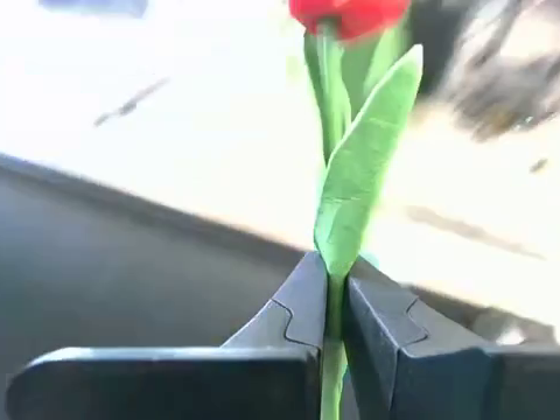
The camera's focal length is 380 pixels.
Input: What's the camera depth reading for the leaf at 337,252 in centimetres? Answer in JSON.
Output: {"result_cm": 9.5}
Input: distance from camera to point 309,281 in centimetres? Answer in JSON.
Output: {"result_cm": 8.3}
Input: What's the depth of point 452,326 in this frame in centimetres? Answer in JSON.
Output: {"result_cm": 6.3}
